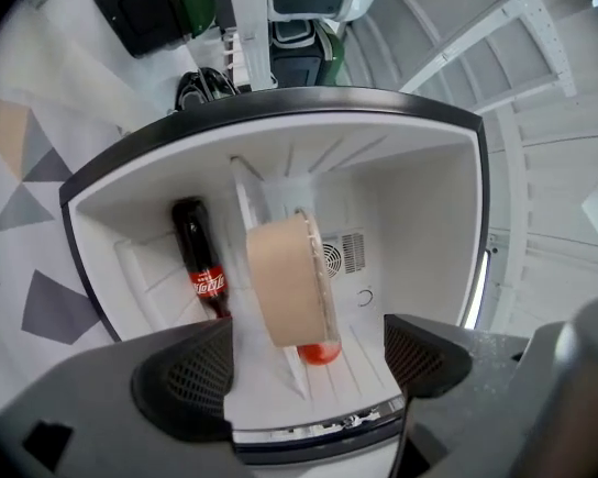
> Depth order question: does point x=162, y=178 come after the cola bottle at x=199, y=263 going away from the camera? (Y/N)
N.
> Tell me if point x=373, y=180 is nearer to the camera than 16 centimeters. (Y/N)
N.
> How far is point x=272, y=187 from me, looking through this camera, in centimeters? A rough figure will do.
29 centimeters.
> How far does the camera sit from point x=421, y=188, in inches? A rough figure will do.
8 inches.
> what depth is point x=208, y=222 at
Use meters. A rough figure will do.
0.27 meters.
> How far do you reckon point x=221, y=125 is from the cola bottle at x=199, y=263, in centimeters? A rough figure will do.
23 centimeters.
